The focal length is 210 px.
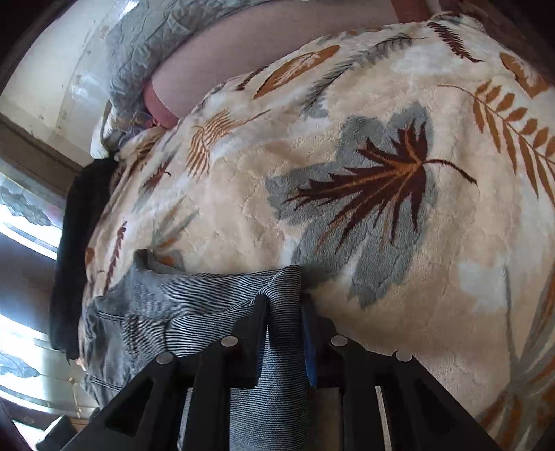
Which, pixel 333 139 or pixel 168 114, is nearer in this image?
pixel 333 139

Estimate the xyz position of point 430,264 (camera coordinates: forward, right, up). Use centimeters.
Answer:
(9.1, 7.7, -1.0)

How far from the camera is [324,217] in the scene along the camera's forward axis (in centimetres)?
13.6

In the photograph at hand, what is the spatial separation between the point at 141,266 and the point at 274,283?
0.184 meters

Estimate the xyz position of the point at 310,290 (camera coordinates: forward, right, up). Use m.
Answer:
(0.123, 0.017, -0.027)

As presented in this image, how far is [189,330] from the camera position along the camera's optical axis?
0.441ft

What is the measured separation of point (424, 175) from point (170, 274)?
22.3 cm

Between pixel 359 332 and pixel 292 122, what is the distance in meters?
0.186

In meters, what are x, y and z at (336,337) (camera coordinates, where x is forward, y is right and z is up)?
(0.078, 0.022, -0.037)

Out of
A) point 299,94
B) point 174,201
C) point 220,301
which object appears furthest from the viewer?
point 174,201

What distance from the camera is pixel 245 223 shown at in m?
0.164

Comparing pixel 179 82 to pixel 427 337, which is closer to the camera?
pixel 427 337

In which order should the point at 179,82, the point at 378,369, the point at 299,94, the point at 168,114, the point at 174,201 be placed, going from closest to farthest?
the point at 378,369 < the point at 299,94 < the point at 174,201 < the point at 179,82 < the point at 168,114

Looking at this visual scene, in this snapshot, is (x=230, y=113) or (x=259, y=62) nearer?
(x=230, y=113)

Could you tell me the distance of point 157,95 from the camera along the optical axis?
1.349 feet

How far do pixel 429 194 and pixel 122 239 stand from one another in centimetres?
45.8

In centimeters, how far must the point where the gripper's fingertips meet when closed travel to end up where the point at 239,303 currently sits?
2.9

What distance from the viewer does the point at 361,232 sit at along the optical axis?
11.9 cm

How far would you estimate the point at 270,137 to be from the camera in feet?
0.576

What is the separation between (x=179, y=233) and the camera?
0.224 metres

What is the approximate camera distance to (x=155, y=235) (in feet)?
0.835

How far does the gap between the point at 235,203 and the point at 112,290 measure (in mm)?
254

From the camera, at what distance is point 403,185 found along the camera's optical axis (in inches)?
4.46

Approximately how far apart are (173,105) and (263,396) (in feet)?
2.114

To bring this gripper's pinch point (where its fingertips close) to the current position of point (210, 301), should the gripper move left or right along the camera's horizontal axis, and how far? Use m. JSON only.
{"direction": "left", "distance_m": 0.052}

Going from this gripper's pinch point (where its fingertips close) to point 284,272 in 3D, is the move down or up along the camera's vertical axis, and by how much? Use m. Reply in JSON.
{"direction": "up", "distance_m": 0.021}

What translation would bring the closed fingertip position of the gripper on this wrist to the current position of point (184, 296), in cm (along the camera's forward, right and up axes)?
(2.4, -7.7, -0.4)
